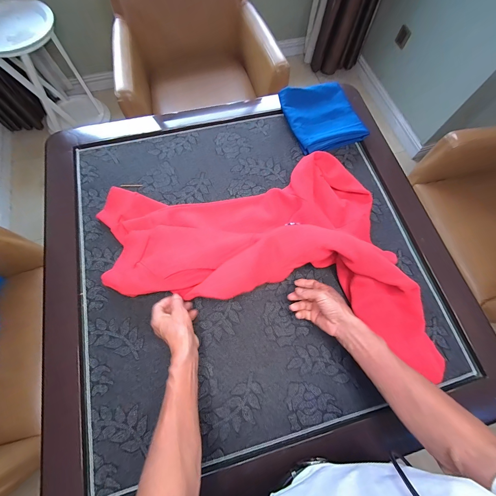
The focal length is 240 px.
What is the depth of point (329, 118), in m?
0.663
